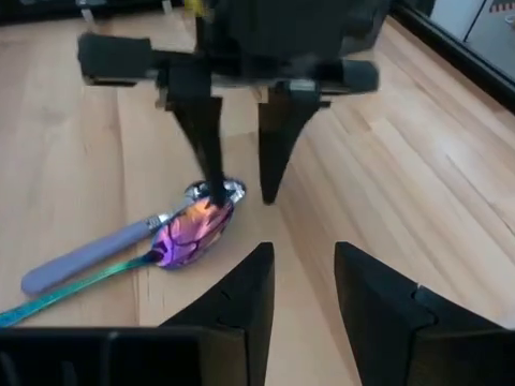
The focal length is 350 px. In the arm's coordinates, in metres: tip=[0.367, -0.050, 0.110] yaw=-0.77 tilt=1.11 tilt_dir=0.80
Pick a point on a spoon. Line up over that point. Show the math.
Spoon: at (191, 231)
Going straight down, the gripper lands at: (290, 371)
Offset right in the image ~ -0.066 m
Offset up in the image ~ 0.078 m
Image right, in the arm's axes = (cos(yaw), sin(yaw)) = (cos(-0.77), sin(-0.77)) = (0.718, -0.696)
Image up, in the arm's axes = (-sin(yaw), cos(yaw)) = (0.696, 0.718)
Move = offset right * image right + offset up * image up = -0.066 * (0.718, -0.696) + 0.078 * (0.696, 0.718) = (0.007, 0.102) m
Target = tip + move = (0.367, -0.050) + (0.007, 0.102) = (0.374, 0.052) m
Distance to move = sqrt(0.007**2 + 0.102**2) = 0.102 m
Lined up before the move (within 0.02 m)? 0.102 >= 0.02, so no
